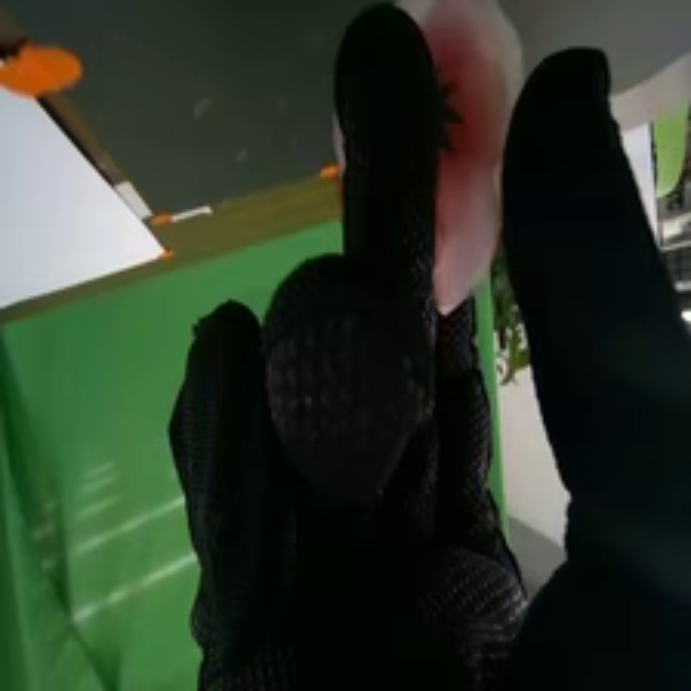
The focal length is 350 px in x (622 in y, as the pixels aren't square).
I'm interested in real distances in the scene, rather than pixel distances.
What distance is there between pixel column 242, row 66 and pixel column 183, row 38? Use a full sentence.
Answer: A straight line from pixel column 242, row 66 to pixel column 183, row 38 would be 2.2 centimetres long.
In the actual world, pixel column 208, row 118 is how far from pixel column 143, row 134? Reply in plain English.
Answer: Straight-line distance, pixel column 208, row 118 to pixel column 143, row 134: 2.5 centimetres.
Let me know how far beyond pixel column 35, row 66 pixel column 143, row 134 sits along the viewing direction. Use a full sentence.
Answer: Behind pixel column 35, row 66, at a greater camera distance, sits pixel column 143, row 134, by 4.2 centimetres.
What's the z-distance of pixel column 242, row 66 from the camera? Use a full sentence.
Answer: Pixel column 242, row 66 sits 12.2 centimetres from the camera.
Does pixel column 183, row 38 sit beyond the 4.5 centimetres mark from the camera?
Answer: yes
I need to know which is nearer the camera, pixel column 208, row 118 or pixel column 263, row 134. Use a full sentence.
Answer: Between pixel column 208, row 118 and pixel column 263, row 134, the lens is nearest to pixel column 208, row 118.
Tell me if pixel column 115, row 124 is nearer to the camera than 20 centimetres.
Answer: yes
